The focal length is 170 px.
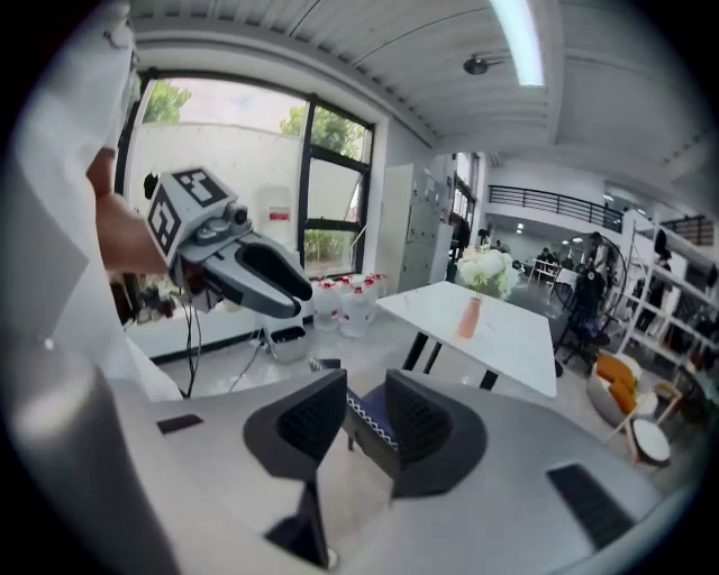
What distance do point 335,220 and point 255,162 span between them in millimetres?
1094

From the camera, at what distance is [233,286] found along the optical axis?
131 mm

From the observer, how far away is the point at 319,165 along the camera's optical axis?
165.2 cm

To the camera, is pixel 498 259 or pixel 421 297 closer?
pixel 498 259

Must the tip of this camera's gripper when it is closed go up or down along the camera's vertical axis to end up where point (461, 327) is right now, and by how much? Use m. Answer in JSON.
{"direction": "down", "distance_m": 0.090}

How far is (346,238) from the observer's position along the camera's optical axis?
2.309 m

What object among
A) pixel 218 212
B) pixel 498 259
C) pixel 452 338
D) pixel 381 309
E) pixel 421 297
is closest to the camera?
pixel 218 212

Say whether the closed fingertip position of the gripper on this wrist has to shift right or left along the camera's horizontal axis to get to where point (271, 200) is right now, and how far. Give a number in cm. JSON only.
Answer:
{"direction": "left", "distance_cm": 64.1}

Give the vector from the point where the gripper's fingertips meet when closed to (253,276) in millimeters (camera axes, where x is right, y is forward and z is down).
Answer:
(-102, 38, -61)

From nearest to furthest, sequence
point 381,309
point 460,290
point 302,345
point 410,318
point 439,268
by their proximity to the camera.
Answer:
point 410,318, point 381,309, point 460,290, point 302,345, point 439,268

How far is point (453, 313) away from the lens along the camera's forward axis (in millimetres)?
682

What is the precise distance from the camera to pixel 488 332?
54.3cm

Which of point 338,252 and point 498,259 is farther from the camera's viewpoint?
point 338,252

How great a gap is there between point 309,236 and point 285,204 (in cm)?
87.1

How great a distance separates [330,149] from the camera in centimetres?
165.3

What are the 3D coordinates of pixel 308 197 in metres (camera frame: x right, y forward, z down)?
(-0.652, 1.707, -0.985)

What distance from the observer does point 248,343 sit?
1.321 meters

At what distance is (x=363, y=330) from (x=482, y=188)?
20.356 ft

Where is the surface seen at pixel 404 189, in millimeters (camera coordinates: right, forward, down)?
(431, 1742, -1089)

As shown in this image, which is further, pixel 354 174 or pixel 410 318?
pixel 354 174

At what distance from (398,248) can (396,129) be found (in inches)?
66.47

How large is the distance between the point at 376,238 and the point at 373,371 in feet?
5.247

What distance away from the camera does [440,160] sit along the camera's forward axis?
2.730 metres

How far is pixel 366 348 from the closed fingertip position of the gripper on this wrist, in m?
1.505

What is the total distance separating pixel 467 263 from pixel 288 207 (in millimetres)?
1185

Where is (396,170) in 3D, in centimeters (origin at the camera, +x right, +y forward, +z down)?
(34.6, 177.2, -137.2)

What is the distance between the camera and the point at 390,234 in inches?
79.28
